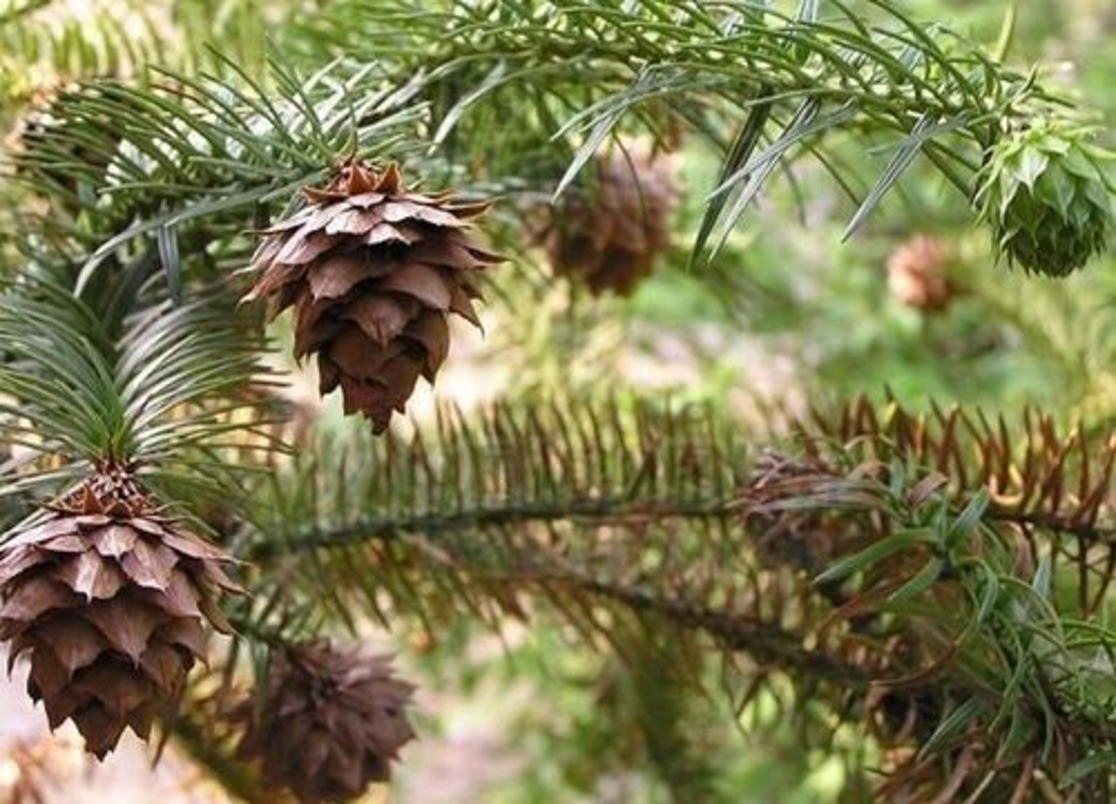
**Question:** Tell me how wide the hanging pine cone at (373, 284) is.
[1] 1.5 inches
[2] 0.8 inches
**Answer:** 1

**Question:** Tell me how wide the small green bud at (1047, 199) is. [inches]
**Answer:** 0.8 inches.

